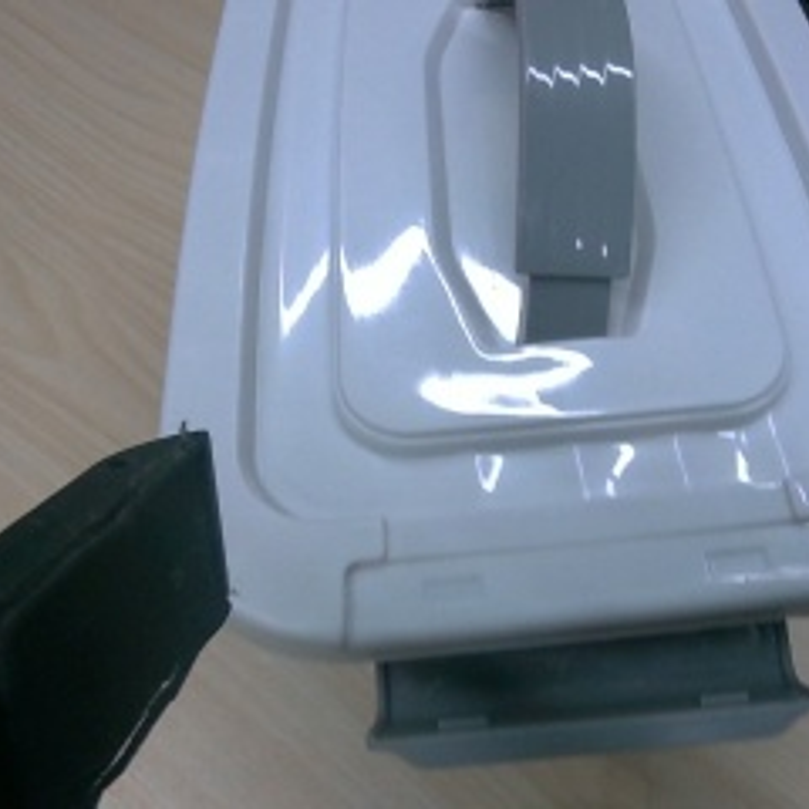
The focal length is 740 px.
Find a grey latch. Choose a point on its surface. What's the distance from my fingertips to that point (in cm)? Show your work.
Where the fingertips would meet: pixel (569, 446), depth ≈ 11.2 cm
Grey latch: pixel (591, 699), depth ≈ 14.9 cm
Forward = object depth - fingertip depth = 14.9 - 11.2 = 3.7 cm
Right of the fingertips ≈ 0.8 cm
Down from the fingertips ≈ 5.4 cm
Total distance = √(forward² + right² + down²) = √(3.7² + 0.8² + 5.4²) = 6.6 cm
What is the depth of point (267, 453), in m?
0.149
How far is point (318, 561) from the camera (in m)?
0.135
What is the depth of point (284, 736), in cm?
24.3
